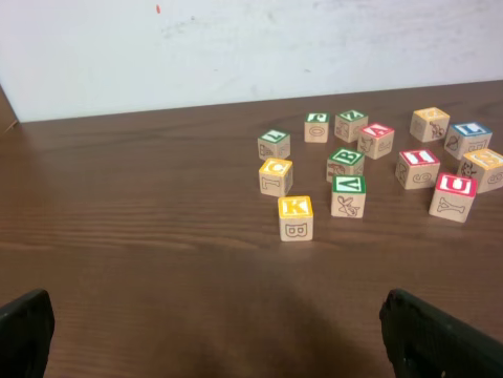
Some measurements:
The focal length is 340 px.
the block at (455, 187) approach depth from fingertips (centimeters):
20.4
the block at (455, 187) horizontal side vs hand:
right
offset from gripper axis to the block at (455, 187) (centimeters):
right 21.8, then down 6.0
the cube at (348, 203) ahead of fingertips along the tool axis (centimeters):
21.8
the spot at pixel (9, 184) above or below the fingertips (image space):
above
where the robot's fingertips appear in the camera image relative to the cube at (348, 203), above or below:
below
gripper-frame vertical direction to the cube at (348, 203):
down
